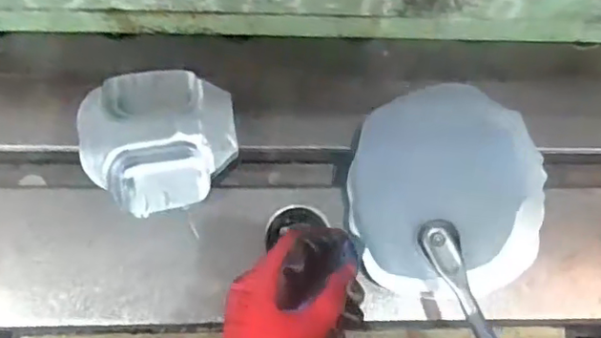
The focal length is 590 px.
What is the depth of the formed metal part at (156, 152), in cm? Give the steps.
Opposite edges: (78, 143), (238, 143)
Physical span ≈ 12.8 cm
Span in the image = 238 - 78 = 160 px
Depth = focal length * physical span / span in the image = 590 * 12.8 / 160 = 47.2 cm
